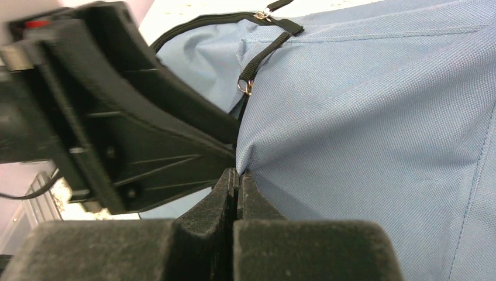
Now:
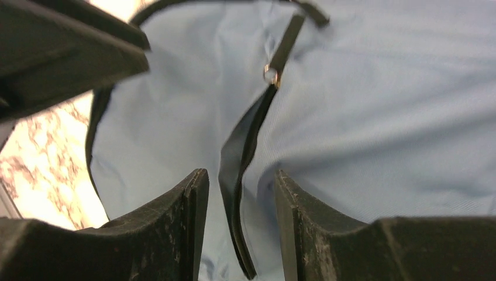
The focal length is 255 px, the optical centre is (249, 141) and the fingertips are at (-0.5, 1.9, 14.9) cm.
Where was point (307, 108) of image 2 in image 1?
[281, 96]
